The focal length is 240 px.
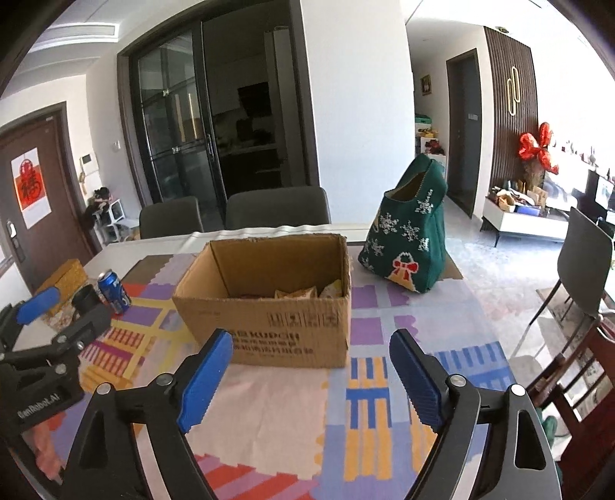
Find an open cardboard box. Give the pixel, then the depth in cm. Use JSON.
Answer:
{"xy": [269, 327], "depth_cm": 28.0}

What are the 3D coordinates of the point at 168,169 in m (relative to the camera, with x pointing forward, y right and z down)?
(1.580, -1.169, -0.789)

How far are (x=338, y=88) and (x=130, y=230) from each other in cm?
195.5

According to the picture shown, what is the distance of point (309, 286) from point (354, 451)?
284 mm

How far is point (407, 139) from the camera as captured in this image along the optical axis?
1191mm

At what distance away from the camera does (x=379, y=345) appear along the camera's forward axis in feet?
1.183

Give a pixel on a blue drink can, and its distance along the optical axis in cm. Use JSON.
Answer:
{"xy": [114, 291], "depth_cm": 43.4}

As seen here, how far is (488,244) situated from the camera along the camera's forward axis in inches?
73.44

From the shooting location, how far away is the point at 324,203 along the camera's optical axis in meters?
0.767

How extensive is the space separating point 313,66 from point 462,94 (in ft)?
9.025

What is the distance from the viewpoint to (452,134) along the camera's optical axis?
2576 mm

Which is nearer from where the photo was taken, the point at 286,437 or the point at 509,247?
the point at 286,437

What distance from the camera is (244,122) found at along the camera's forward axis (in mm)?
3010

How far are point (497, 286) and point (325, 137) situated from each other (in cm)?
162.5

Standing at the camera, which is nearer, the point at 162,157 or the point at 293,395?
the point at 293,395

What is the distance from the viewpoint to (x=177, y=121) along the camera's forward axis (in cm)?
135.0

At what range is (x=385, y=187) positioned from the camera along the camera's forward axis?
138.7 centimetres

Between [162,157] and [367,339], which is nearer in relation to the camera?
[367,339]

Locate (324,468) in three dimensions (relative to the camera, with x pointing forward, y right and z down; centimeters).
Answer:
(20.8, 1.7, 24.7)

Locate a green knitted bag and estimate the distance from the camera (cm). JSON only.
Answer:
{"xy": [408, 235], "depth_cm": 40.2}
